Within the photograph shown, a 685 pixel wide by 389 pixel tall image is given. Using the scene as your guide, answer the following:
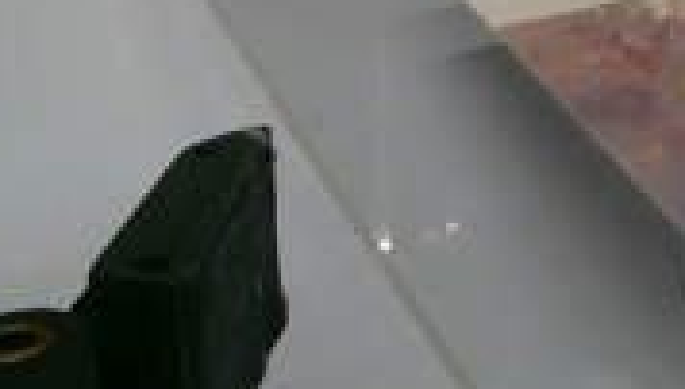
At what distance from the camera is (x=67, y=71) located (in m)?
0.224

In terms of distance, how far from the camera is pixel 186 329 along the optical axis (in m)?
0.075

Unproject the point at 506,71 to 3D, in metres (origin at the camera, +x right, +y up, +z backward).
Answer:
(0.052, 0.039, -0.259)

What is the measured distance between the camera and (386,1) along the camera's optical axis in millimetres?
264

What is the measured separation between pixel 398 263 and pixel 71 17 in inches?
4.37

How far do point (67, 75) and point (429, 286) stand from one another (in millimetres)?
108

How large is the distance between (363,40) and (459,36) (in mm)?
32

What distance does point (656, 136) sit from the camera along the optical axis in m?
0.204

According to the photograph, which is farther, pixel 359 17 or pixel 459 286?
pixel 359 17

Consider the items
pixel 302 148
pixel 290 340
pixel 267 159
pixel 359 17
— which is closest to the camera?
pixel 267 159

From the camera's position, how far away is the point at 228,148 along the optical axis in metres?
0.100

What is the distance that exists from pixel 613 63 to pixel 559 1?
2.9 centimetres

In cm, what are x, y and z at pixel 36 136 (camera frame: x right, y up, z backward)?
(-7.4, 1.4, -21.2)

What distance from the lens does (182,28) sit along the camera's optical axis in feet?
0.788

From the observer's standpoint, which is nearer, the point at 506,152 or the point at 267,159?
the point at 267,159

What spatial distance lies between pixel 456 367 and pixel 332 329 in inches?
1.20

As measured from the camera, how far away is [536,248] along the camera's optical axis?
22.4 cm

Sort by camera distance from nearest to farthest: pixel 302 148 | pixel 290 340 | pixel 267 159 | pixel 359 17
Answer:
pixel 267 159 < pixel 290 340 < pixel 302 148 < pixel 359 17

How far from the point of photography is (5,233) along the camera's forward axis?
0.196 m

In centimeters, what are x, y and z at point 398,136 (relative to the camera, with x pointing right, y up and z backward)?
(1.6, 1.6, -23.5)

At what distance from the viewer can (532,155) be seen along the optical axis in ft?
0.792

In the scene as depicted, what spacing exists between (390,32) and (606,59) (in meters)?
0.067

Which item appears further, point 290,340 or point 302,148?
point 302,148
